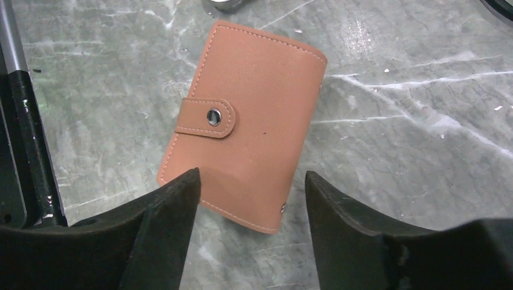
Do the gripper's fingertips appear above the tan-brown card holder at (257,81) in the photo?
no
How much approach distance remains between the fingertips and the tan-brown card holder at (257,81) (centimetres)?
3.8 centimetres
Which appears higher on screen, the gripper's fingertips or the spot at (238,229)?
the gripper's fingertips
